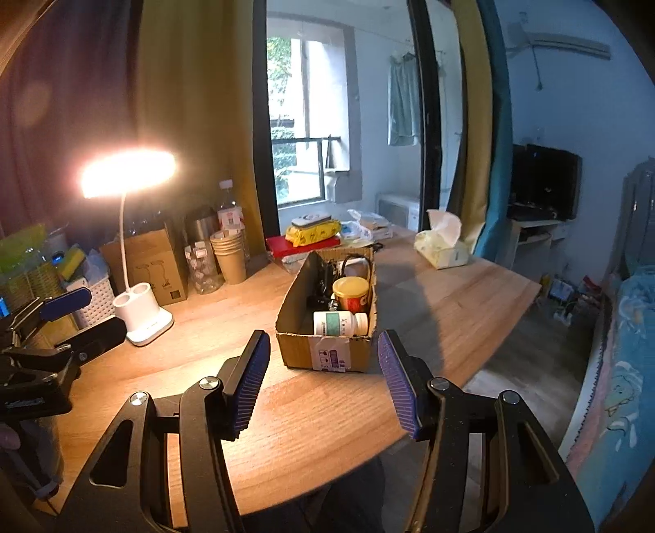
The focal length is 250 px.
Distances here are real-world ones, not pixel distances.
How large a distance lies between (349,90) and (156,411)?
8.651ft

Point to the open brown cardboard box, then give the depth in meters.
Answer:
[327,352], 0.294 meters

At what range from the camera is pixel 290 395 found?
0.925 feet

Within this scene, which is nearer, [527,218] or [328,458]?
[328,458]

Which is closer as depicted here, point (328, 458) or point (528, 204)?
point (328, 458)

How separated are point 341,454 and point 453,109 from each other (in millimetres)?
2239

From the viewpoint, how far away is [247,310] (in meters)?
0.457

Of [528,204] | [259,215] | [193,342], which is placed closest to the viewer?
[193,342]

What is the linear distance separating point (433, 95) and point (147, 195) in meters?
1.225

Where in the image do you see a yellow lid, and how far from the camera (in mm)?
[350,293], 370 mm

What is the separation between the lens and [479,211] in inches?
39.00

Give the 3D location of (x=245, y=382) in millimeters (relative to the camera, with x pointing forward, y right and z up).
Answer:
(82, -28, -41)

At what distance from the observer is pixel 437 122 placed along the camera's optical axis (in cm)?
97.7

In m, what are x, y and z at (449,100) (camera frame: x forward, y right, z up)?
(1.529, 1.019, 1.359)

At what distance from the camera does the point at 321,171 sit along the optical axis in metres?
2.457

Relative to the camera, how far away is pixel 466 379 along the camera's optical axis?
0.270 m

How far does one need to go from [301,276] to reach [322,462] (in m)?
0.290

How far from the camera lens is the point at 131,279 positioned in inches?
16.45

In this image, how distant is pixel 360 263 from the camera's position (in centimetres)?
45.6

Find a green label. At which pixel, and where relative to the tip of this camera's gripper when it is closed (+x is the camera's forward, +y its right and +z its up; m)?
[334, 322], offset (0.213, 0.014, -0.038)
